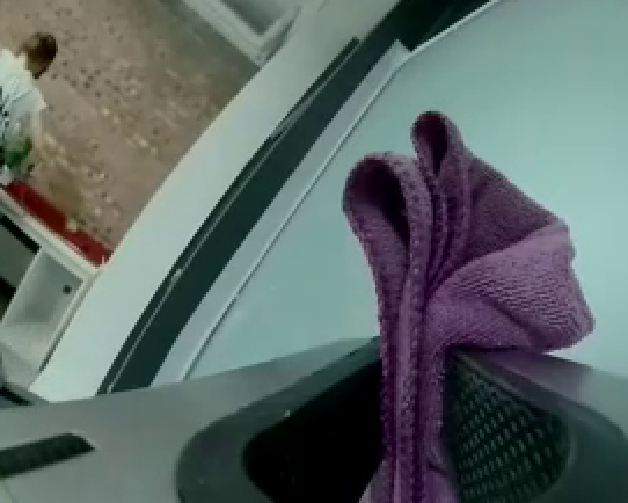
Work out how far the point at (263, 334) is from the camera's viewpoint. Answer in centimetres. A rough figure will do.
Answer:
50cm
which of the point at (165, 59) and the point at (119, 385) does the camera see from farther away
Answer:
The point at (165, 59)
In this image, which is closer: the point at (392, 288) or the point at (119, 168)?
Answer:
The point at (392, 288)
